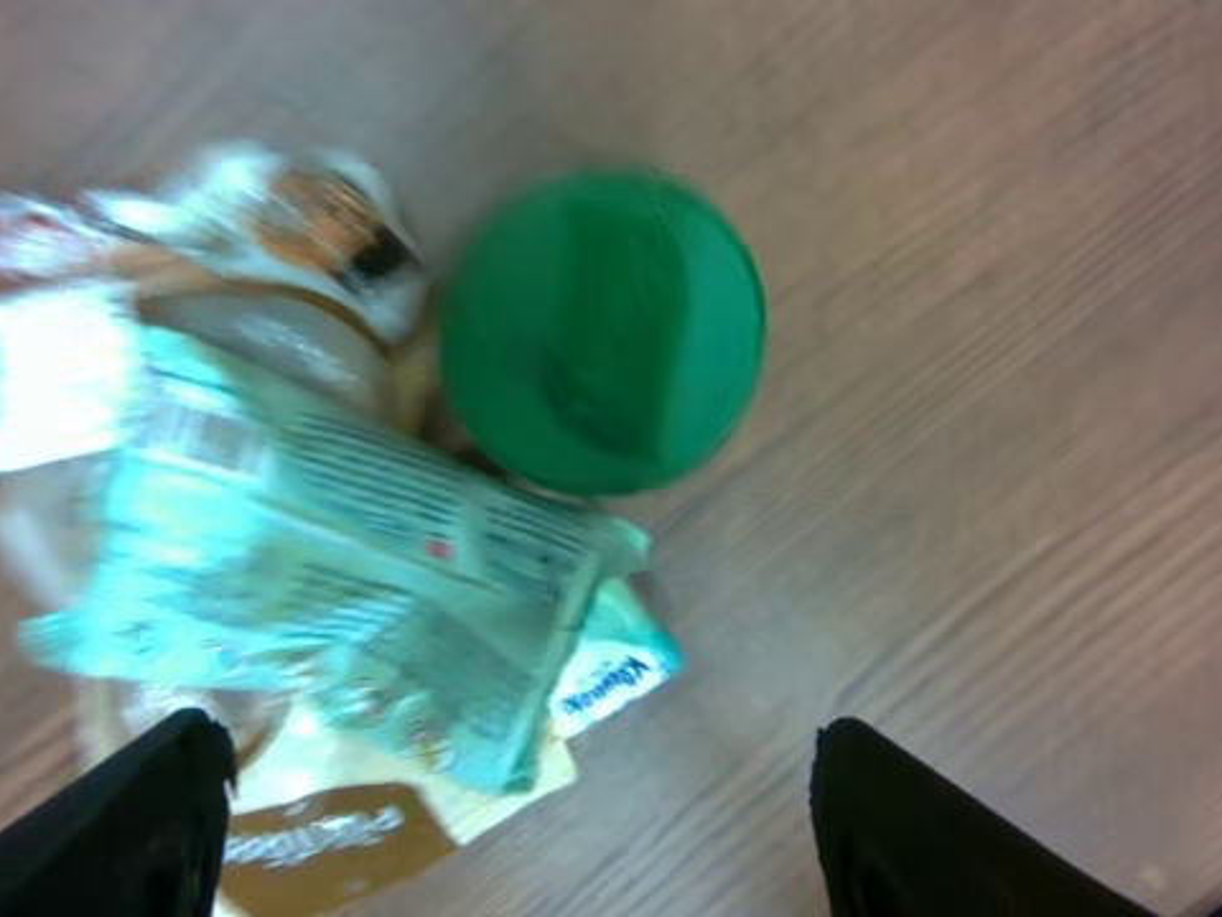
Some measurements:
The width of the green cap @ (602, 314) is 7 centimetres.
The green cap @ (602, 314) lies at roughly 16 centimetres from the camera.
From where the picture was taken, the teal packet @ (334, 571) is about 19 centimetres away.
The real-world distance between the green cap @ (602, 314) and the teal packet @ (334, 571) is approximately 8 centimetres.
